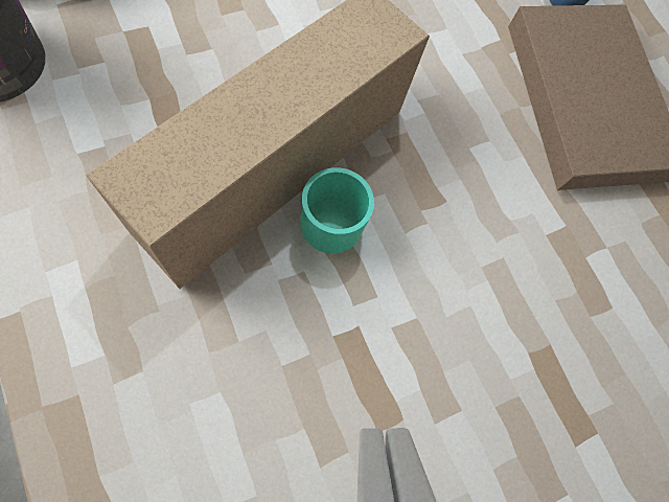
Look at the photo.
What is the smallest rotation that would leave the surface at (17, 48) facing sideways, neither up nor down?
3°
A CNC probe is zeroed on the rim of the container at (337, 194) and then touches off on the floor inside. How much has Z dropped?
4.2 cm
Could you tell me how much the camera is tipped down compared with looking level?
70°
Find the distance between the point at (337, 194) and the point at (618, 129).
24.9 cm
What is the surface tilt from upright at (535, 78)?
0°
